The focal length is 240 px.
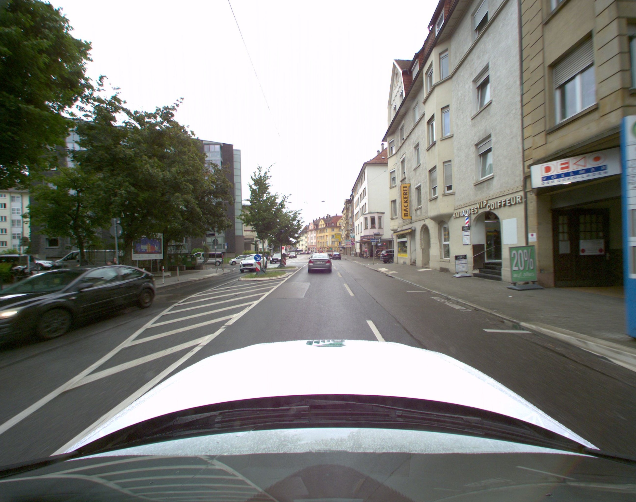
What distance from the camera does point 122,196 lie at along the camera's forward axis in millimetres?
12221

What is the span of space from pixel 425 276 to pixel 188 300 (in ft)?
38.2

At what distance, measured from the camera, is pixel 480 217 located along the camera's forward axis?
11994mm

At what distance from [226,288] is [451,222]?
1279cm

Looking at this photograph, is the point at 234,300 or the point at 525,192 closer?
the point at 234,300

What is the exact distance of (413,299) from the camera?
741 centimetres

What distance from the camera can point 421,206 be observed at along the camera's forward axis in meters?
18.1

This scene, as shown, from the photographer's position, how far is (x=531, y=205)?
8647mm

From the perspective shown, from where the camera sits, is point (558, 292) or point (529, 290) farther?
point (529, 290)

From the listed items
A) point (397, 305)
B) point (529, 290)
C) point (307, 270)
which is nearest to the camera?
point (397, 305)

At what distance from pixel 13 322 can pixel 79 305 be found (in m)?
0.98

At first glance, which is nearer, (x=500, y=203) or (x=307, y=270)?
(x=500, y=203)

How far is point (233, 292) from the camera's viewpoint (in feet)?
31.6

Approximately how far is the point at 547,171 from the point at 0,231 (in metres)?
99.4

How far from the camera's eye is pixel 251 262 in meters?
21.1

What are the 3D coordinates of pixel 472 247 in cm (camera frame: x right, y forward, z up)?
(761, 1206, 9)

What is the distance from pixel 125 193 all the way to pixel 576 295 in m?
18.8

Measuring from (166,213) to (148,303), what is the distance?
1496 cm

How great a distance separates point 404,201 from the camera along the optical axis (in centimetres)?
2025

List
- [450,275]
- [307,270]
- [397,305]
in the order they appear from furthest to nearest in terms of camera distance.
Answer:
[307,270] → [450,275] → [397,305]

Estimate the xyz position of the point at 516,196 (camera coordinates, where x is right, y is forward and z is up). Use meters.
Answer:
(7.49, 9.17, 2.03)

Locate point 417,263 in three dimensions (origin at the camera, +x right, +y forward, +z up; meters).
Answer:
(7.78, 19.48, -1.16)

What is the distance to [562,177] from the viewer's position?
22.1ft
